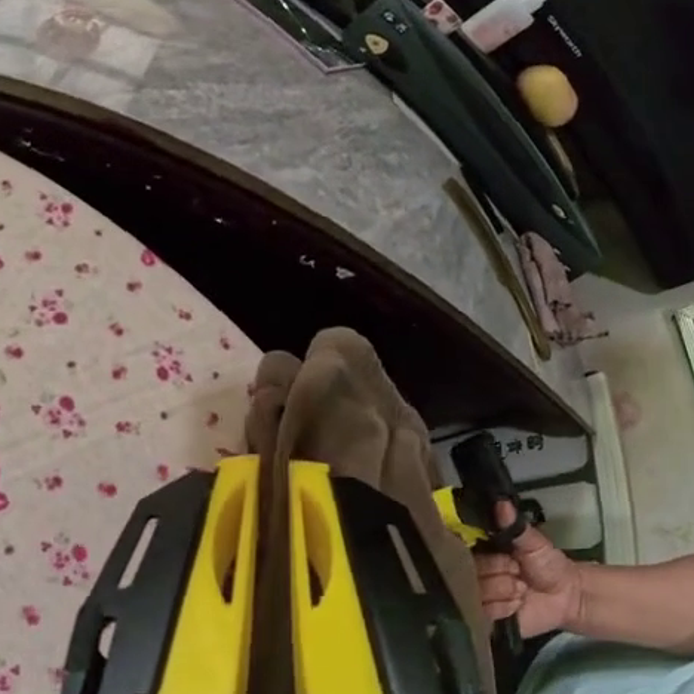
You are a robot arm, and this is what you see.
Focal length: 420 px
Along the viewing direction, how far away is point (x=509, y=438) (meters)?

0.678 m

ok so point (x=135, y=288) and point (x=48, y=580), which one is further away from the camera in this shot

Point (x=135, y=288)

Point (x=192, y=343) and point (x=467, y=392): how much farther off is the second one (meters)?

0.269 m

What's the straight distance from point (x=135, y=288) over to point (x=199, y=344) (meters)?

0.039 m

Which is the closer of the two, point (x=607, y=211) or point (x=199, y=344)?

Point (x=199, y=344)

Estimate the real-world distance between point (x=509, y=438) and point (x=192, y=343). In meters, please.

0.622 m

